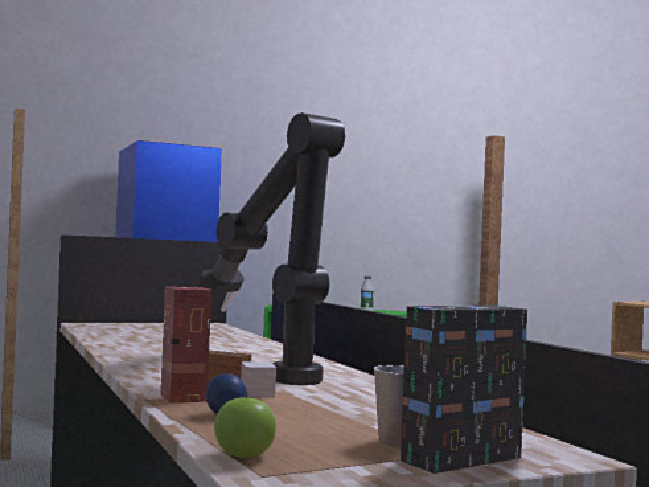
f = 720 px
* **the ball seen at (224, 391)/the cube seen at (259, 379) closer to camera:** the ball
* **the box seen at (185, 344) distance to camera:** 121 cm
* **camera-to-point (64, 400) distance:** 230 cm
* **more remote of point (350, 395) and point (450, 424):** point (350, 395)
